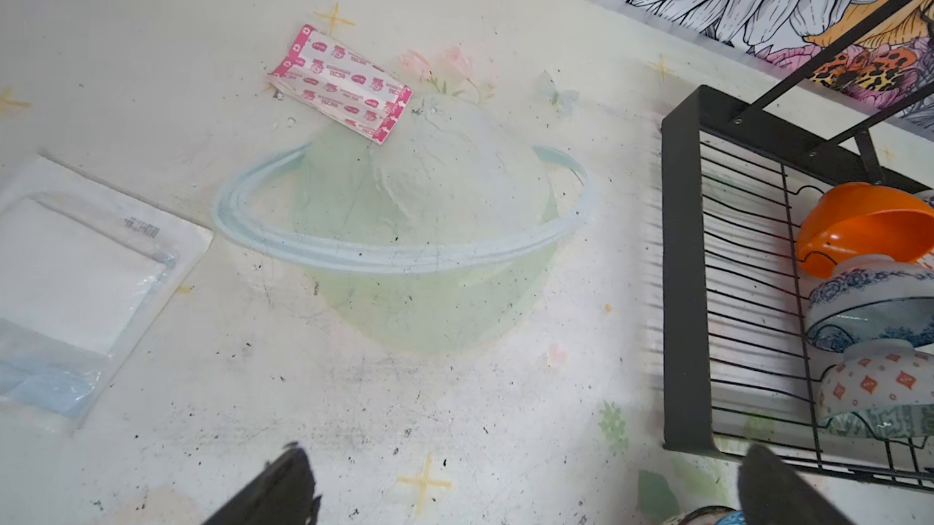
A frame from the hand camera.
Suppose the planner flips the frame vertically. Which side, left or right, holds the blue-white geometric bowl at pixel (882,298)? right
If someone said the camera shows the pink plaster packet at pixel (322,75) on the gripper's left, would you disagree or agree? agree
